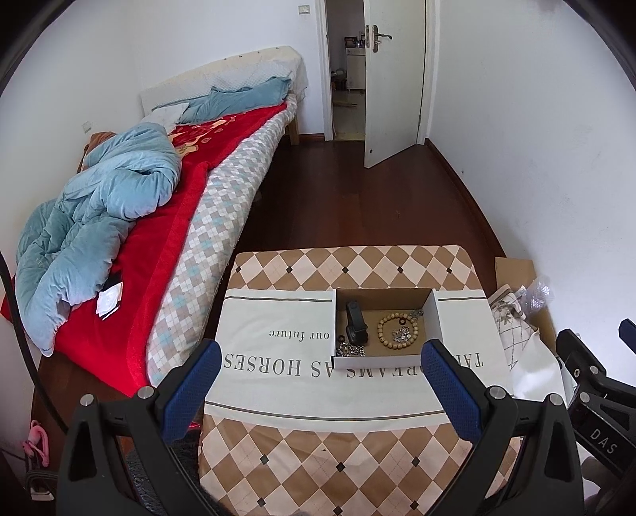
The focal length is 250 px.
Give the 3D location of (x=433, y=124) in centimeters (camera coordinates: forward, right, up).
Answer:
(170.7, 100.1, 127.9)

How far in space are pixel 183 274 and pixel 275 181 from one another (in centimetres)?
125.5

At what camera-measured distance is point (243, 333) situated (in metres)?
0.441

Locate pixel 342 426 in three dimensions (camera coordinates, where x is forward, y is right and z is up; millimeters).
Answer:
(327, 36, -249)

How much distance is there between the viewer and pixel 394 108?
1439 mm

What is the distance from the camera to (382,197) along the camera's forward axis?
4.667 feet

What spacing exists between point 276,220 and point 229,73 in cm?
140.4

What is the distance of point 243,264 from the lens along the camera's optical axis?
1.799 ft

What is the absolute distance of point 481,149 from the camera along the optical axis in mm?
1079

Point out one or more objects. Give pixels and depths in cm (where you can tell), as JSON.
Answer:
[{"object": "small open cardboard box", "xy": [437, 317], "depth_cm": 36.7}, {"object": "door", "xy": [392, 79], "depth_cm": 123.9}, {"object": "black watch", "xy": [355, 323], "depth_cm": 39.0}, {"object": "wooden bead bracelet", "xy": [397, 331]}, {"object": "silver chain", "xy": [349, 351]}, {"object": "bed", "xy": [190, 222], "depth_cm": 61.5}]

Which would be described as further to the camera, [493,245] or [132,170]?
[493,245]

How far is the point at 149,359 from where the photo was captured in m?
0.376

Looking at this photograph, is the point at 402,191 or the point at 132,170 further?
the point at 402,191

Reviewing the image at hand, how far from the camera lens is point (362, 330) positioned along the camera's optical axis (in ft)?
1.274

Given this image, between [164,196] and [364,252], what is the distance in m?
0.600

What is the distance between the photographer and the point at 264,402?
14.03 inches

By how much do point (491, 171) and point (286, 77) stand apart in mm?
1570

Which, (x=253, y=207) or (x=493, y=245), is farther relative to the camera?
(x=253, y=207)
